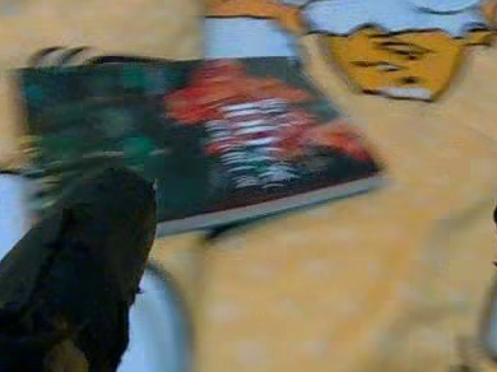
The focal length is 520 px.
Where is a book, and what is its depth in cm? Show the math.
Pixel: (237, 138)
Endpoints: (28, 155), (359, 133)
Size in pixels = √((359 − 28)² + (155 − 133)²) = 332 px
Physical size ≈ 20.0 cm
Distance = focal length × physical size ÷ size in pixels = 520 × 20.0 ÷ 332 = 31.3 cm
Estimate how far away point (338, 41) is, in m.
0.461
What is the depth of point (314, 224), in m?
0.295
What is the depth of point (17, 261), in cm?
6.8
